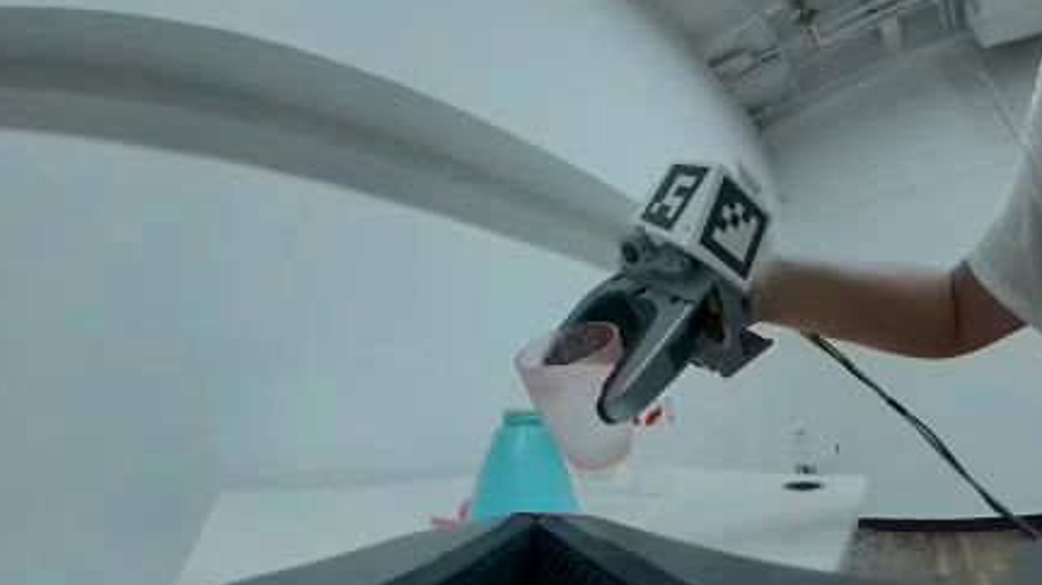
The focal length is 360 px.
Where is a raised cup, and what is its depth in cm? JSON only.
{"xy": [579, 397], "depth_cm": 24.4}
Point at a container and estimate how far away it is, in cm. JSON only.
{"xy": [518, 460], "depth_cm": 20.5}
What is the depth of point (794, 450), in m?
2.137
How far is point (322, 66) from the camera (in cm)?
53.9
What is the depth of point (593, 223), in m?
1.164
